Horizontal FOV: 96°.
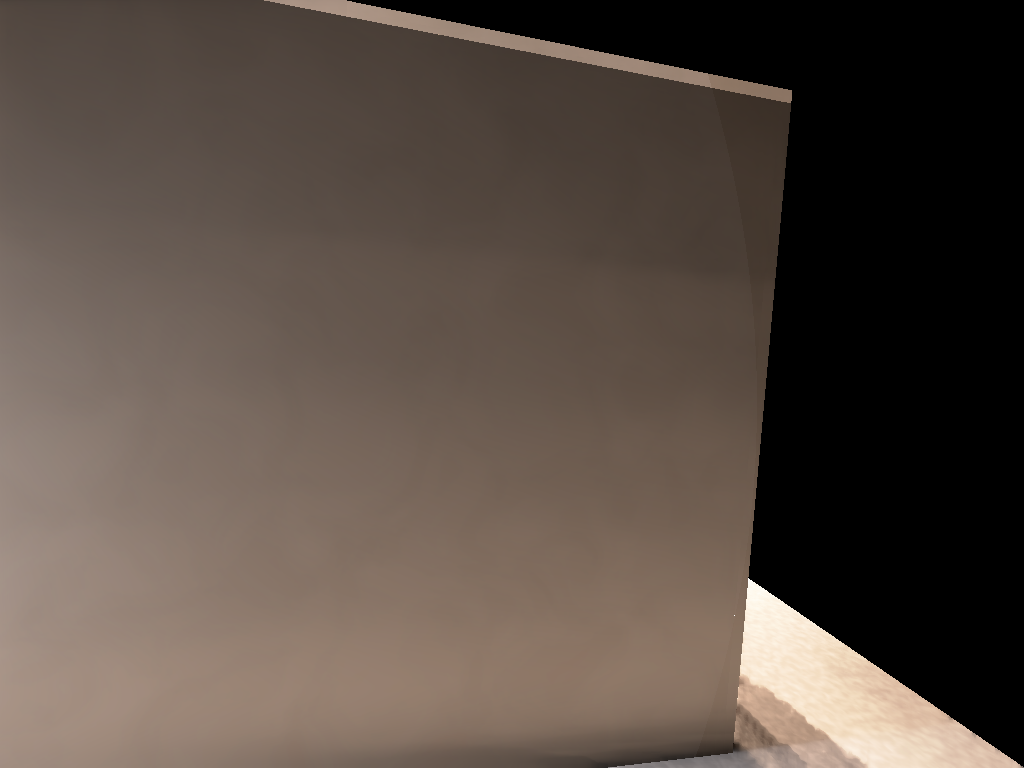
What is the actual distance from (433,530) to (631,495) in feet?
2.526

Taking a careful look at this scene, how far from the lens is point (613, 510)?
178.4 cm

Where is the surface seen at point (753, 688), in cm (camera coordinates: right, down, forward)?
(124.9, 157.5, 237.0)

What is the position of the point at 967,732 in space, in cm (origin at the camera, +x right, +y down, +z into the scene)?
(214.5, 164.1, 215.8)

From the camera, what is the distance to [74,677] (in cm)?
146.7

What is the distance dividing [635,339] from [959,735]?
2.453 meters

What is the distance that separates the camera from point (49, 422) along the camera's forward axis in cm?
141.1

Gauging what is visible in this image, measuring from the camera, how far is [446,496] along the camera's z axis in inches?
65.25

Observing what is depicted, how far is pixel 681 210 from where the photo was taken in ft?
5.777

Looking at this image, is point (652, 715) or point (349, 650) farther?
point (652, 715)

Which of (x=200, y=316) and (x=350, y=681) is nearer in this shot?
(x=200, y=316)

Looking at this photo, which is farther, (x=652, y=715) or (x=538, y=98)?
(x=652, y=715)

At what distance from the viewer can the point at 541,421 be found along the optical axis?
170.7cm

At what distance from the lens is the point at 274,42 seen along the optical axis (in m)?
1.463

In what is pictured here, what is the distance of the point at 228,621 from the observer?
154.4 cm

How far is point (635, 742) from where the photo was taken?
73.46 inches

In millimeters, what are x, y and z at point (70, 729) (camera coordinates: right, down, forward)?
(-1420, 1111, 1474)

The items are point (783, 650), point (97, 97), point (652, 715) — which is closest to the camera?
point (97, 97)

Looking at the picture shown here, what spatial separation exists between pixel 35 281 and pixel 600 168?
1.854 m

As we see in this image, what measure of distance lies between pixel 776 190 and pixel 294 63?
1.813 m

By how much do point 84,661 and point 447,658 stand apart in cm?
116.1

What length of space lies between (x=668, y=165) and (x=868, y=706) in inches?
109.06

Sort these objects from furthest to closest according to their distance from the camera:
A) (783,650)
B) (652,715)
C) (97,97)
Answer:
(783,650) > (652,715) > (97,97)
